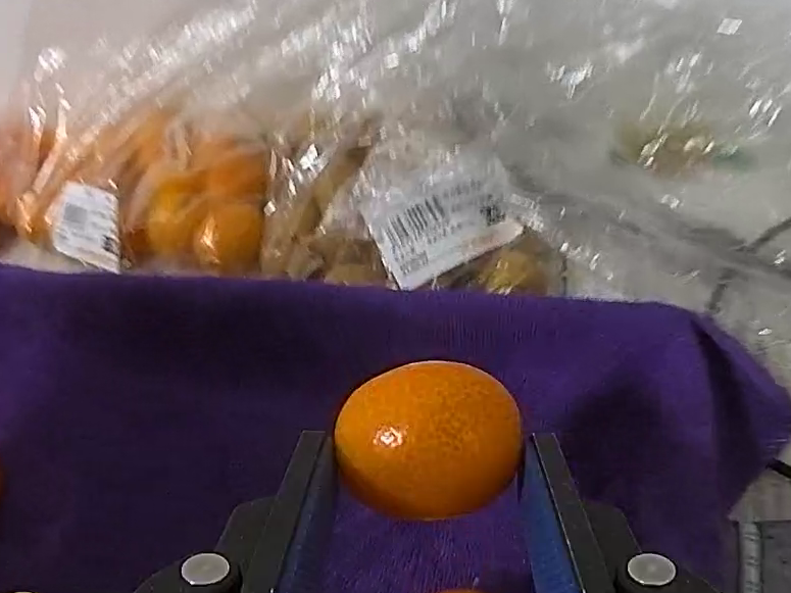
Before I pick it up, is the large orange near [429, 441] wider than 76 millimeters? Answer: no
which is deeper the large orange near [429, 441] or the purple towel near [135, 408] Answer: the purple towel
